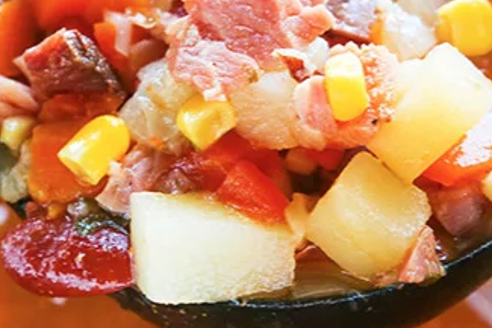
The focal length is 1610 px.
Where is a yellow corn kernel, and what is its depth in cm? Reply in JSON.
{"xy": [96, 148], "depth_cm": 20.9}
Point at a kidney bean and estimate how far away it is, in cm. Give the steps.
Position in the image: (67, 257)
Edge pixels: (0, 251), (130, 265)
Apparent span = sqrt((130 - 0)**2 + (265 - 251)**2) = 131 px
True span ~ 1.7 cm
Distance = focal length * true span / apparent span = 1610 * 1.7 / 131 = 20.9 cm
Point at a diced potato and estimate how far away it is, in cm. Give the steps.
Position in the image: (205, 250)
Edge pixels: (130, 233), (294, 268)
Apparent span = sqrt((294 - 130)**2 + (268 - 233)**2) = 168 px
True span ~ 2.1 cm
Distance = focal length * true span / apparent span = 1610 * 2.1 / 168 = 20.1 cm
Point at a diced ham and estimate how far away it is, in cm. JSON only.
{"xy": [238, 24], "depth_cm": 20.6}
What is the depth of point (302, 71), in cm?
20.8
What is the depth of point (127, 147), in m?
0.213
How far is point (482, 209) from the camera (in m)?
0.218
